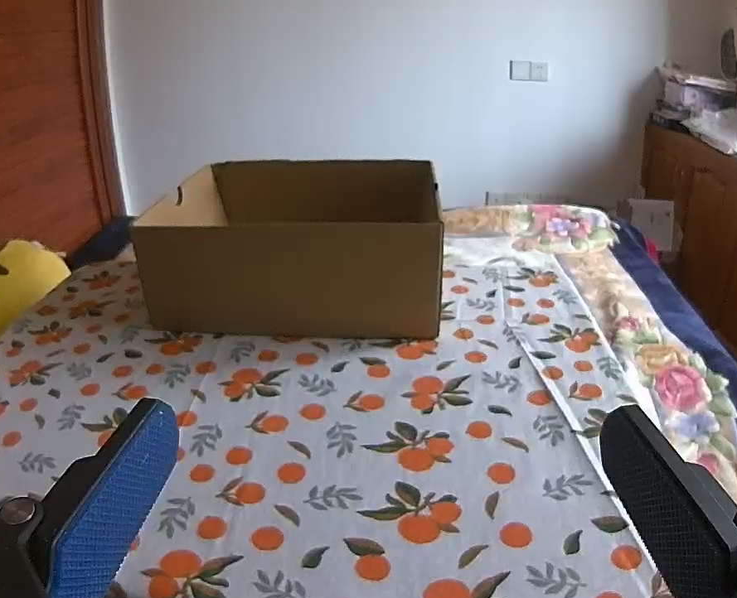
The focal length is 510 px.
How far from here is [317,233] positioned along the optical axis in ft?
1.458

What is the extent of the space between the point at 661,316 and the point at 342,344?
79.6cm

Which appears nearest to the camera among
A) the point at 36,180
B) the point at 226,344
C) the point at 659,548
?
the point at 659,548

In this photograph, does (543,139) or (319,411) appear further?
(543,139)

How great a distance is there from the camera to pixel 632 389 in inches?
16.05

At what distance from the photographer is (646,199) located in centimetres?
208.9

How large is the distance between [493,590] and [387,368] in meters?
0.234

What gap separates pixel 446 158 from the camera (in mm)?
2195

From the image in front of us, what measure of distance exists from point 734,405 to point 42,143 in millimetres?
1552

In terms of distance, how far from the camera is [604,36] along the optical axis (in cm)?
185.7

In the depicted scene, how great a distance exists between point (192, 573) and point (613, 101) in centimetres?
235.8

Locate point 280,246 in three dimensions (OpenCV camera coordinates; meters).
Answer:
(-0.079, -0.047, 0.453)

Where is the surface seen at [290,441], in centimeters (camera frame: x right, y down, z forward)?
(-6.0, 11.0, 38.1)

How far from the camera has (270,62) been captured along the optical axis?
203.5 cm

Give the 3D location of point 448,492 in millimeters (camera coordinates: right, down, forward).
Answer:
(54, 134, 331)

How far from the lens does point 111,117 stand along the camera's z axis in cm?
216.3

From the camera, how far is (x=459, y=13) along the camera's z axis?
188.2 centimetres

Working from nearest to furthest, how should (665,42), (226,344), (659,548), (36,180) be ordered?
1. (659,548)
2. (226,344)
3. (36,180)
4. (665,42)

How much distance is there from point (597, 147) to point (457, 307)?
1.953 metres

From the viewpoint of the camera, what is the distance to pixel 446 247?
52.76 inches

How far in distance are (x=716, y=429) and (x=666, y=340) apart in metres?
0.251

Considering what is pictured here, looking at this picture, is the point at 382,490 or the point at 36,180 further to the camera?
the point at 36,180

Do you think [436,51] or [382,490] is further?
[436,51]
